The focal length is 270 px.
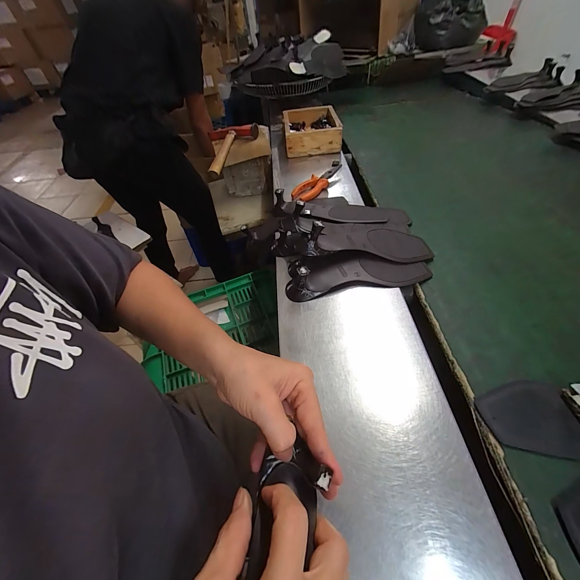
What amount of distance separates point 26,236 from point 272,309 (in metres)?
0.532

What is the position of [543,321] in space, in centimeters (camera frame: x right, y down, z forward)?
(37.4, 4.7, 40.1)

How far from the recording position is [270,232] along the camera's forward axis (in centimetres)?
56.3

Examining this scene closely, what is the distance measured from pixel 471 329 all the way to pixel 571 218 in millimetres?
388

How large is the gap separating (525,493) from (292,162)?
79.2 cm

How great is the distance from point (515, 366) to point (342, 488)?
0.279 m

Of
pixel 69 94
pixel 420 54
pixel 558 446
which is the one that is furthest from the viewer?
pixel 420 54

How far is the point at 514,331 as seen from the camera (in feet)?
1.293

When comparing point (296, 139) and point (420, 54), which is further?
point (420, 54)

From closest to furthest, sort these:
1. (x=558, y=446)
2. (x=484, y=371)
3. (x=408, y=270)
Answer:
(x=558, y=446)
(x=484, y=371)
(x=408, y=270)

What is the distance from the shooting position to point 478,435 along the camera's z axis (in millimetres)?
317

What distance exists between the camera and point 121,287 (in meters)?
0.307

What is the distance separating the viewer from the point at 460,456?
0.946 ft

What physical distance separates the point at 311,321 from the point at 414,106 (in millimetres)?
1123

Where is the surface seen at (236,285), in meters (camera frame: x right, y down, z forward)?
(-0.152, -0.013, 0.772)

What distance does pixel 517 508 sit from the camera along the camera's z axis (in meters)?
0.273

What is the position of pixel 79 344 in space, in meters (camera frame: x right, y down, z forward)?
(-0.143, 0.037, 0.184)

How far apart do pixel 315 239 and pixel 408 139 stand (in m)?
0.640

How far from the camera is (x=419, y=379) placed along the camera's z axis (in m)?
0.342

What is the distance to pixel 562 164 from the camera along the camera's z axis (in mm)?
667

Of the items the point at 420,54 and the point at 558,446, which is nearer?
the point at 558,446

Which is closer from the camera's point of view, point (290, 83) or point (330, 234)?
point (330, 234)

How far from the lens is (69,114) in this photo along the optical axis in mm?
817
